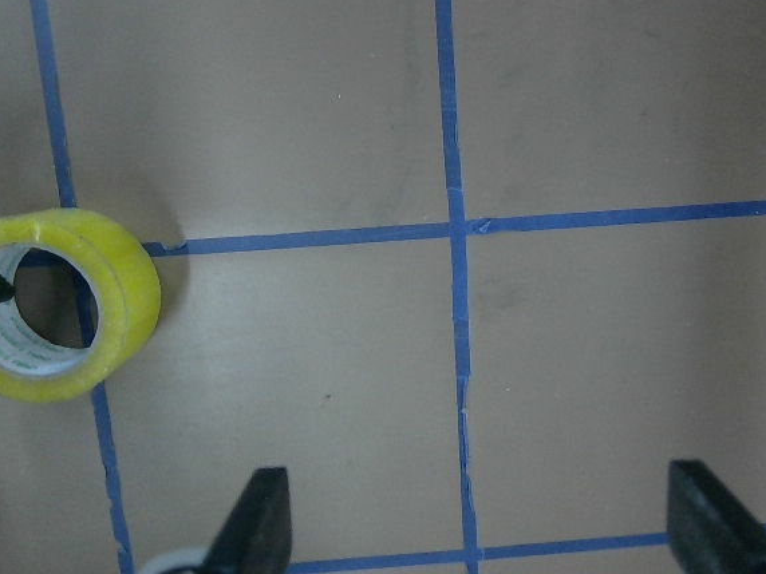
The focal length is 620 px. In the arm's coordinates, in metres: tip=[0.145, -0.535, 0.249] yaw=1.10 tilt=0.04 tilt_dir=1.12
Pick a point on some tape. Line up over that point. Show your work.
Tape: pixel (38, 369)
Where the gripper would land: (433, 297)
Gap right in the image ≈ -0.242 m
Gap up in the image ≈ -0.032 m
Image right, in the arm's axes = (cos(yaw), sin(yaw)) = (cos(1.10), sin(1.10)) = (0.454, 0.891)
Image up, in the arm's axes = (-sin(yaw), cos(yaw)) = (-0.891, 0.454)
Move = gap right * image right + gap up * image up = -0.242 * (0.454, 0.891) + (-0.032) * (-0.891, 0.454) = (-0.081, -0.230) m
New position = tip + move = (0.145, -0.535) + (-0.081, -0.230) = (0.064, -0.765) m
Distance to move = sqrt((-0.081)^2 + (-0.230)^2) = 0.244 m
Lined up already (within 0.02 m)? 0.244 >= 0.02, so no
